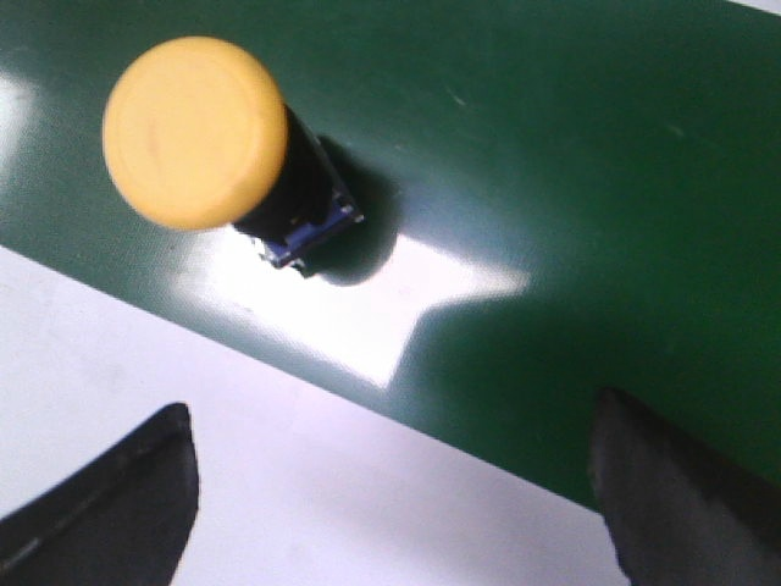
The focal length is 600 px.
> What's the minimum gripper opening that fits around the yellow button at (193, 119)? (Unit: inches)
roughly 1.3 in
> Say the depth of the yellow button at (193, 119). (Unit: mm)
roughly 106 mm
